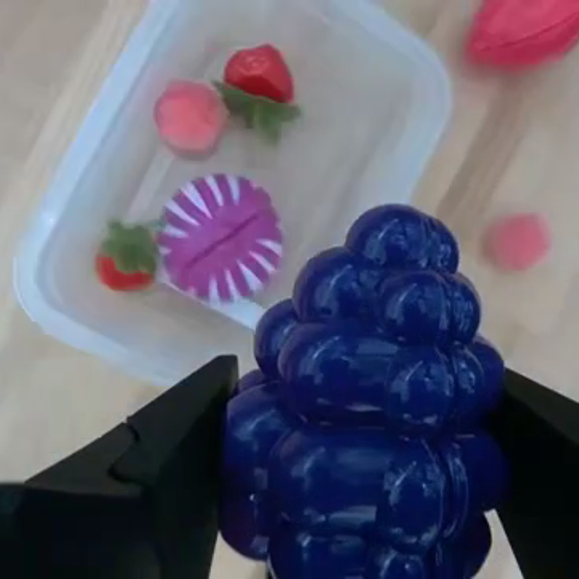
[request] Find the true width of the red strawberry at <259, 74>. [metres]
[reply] about 0.027 m
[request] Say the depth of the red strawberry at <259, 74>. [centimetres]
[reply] about 22.6 cm
